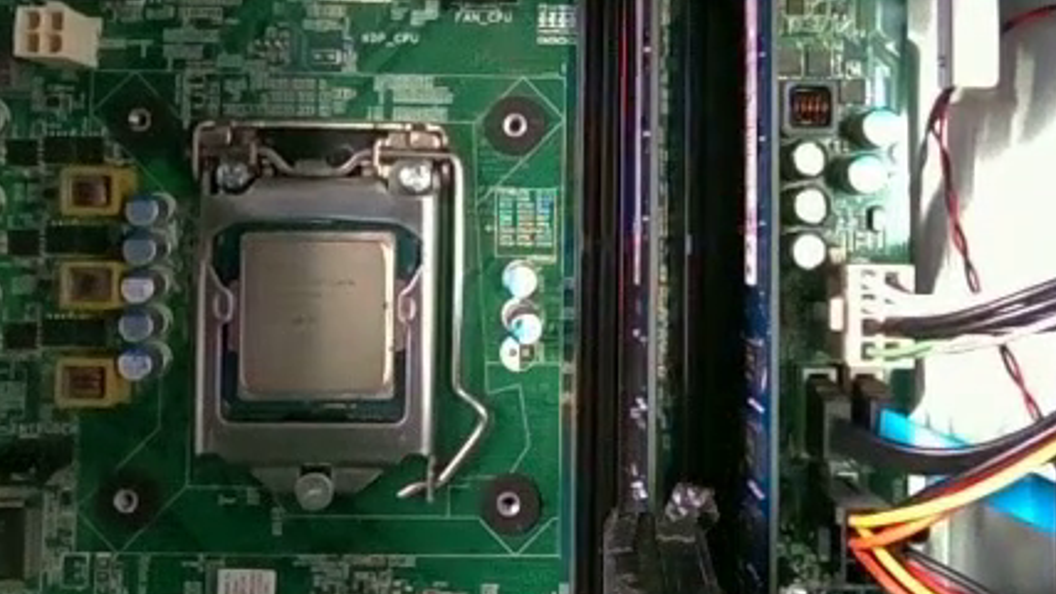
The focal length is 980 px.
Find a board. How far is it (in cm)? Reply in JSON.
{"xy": [248, 1], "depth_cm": 19.8}
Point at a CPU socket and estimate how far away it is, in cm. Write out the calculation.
Pixel: (327, 223)
Endpoints: (327, 127), (327, 498)
Apparent size = 498 - 127 = 371 px
Real size: about 7.2 cm
Depth = focal length * real size / apparent size = 980 * 7.2 / 371 = 19.0 cm
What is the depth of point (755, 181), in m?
0.185
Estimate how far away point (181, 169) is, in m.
0.195
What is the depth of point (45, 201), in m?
0.194
